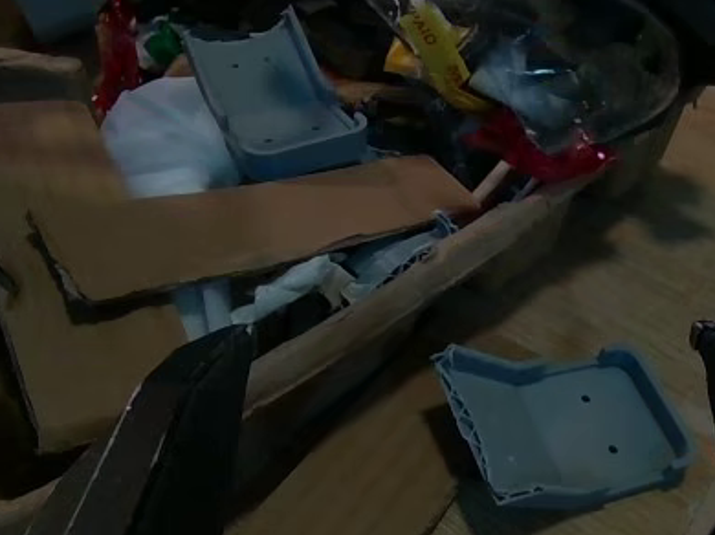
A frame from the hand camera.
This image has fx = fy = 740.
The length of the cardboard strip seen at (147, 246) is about 12.1 centimeters.
